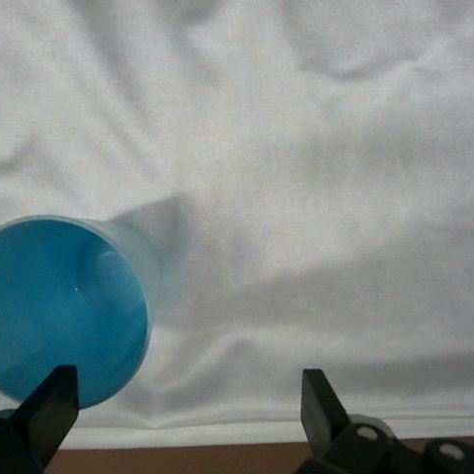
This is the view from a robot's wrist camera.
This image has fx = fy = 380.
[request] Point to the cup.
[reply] 54,312
